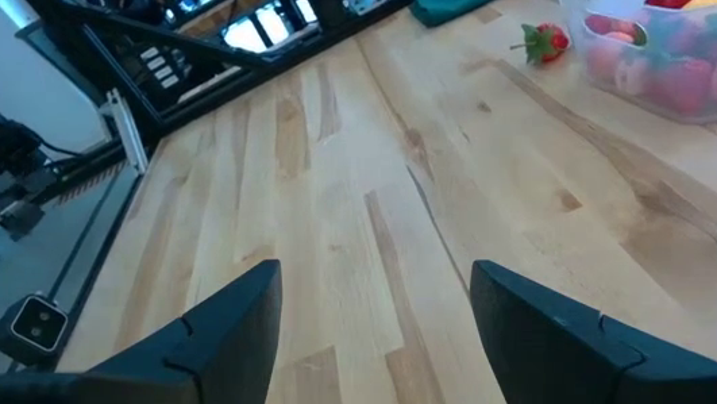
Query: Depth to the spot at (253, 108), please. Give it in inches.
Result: about 26.0 in
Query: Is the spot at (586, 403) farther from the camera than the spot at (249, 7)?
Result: no
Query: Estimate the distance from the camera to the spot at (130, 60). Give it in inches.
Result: about 28.4 in
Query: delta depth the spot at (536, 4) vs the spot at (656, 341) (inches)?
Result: about 16.9 in
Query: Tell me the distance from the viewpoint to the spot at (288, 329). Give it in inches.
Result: about 11.9 in
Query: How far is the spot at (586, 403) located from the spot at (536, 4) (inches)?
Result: about 20.7 in
